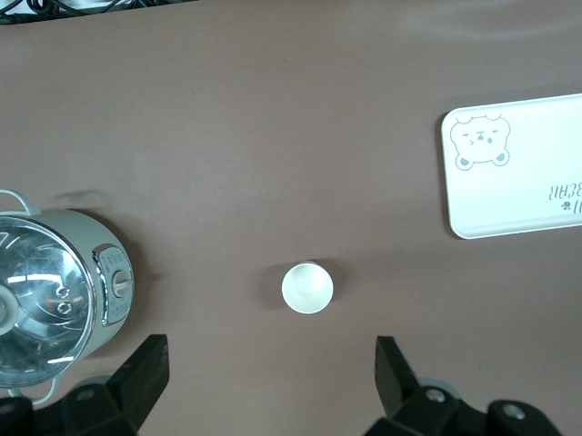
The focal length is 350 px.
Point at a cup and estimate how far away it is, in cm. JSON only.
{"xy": [307, 285], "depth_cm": 58.1}
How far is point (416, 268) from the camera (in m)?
0.61
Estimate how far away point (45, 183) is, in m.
0.60
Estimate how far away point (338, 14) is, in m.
0.59
